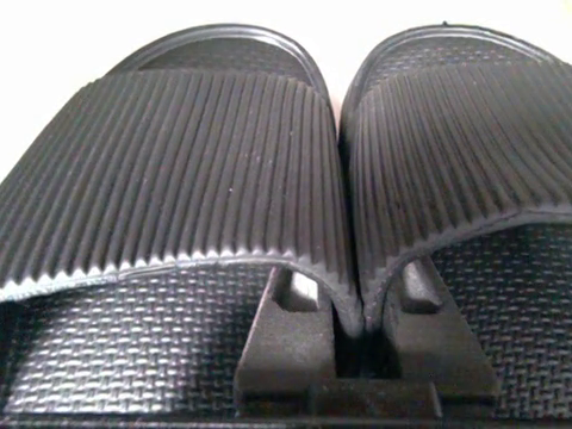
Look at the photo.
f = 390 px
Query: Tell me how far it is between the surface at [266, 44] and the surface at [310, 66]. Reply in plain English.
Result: The straight-line distance between the surface at [266, 44] and the surface at [310, 66] is 2.6 centimetres.
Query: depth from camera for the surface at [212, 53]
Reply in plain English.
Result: From where the picture was taken, the surface at [212, 53] is about 16.6 centimetres away.
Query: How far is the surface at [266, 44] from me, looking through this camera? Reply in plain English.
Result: Looking through the camera, the surface at [266, 44] is about 17.3 centimetres away.
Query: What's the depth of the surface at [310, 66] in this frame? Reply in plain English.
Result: The surface at [310, 66] appears at a camera distance of 16.1 centimetres.
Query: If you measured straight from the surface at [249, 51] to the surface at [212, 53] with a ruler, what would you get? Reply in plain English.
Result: A straight line from the surface at [249, 51] to the surface at [212, 53] would be 1.6 centimetres long.
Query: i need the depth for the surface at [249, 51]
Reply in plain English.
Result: The scene depth at the surface at [249, 51] is 16.9 centimetres.
